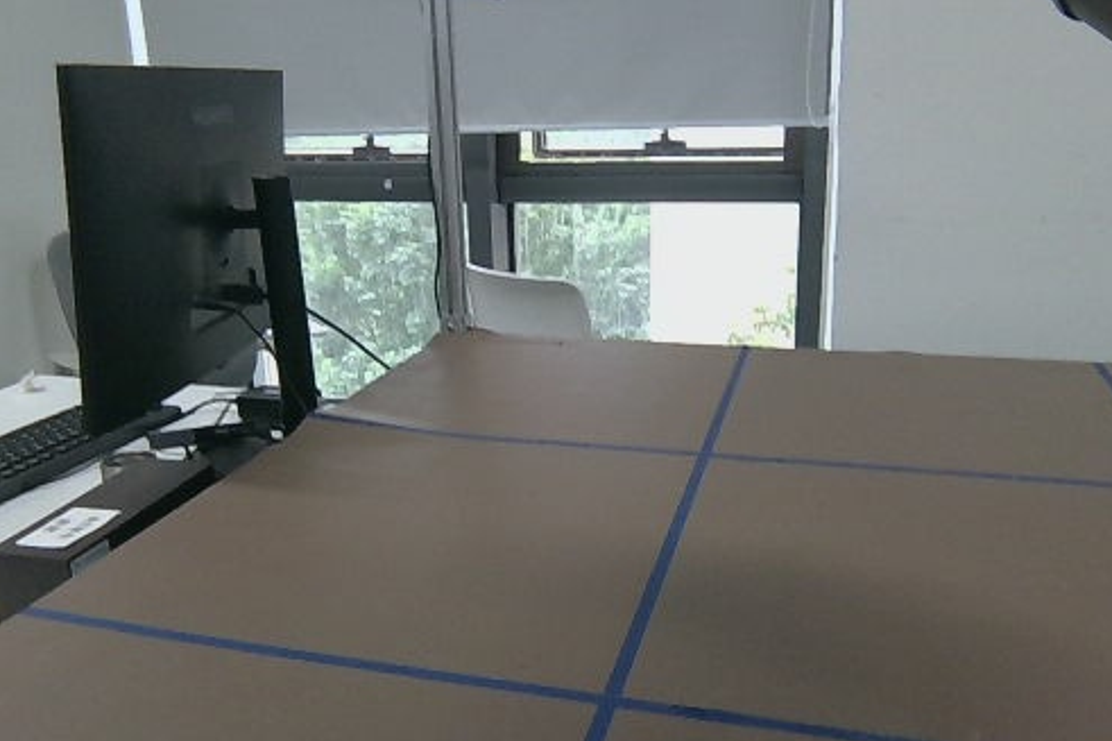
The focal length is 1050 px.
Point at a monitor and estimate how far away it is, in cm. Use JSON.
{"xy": [166, 146], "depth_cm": 100.7}
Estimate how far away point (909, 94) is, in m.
2.189
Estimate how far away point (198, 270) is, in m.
1.084
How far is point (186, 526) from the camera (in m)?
0.821
